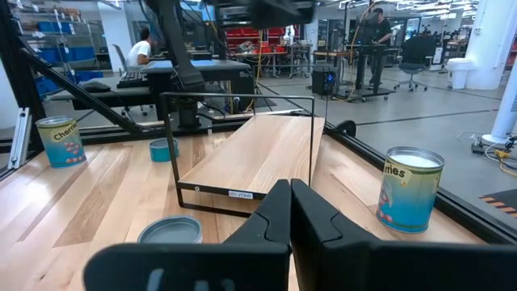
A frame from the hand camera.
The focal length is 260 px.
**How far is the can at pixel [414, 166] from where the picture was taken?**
32.1 cm

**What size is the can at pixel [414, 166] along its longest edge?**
11.6 cm

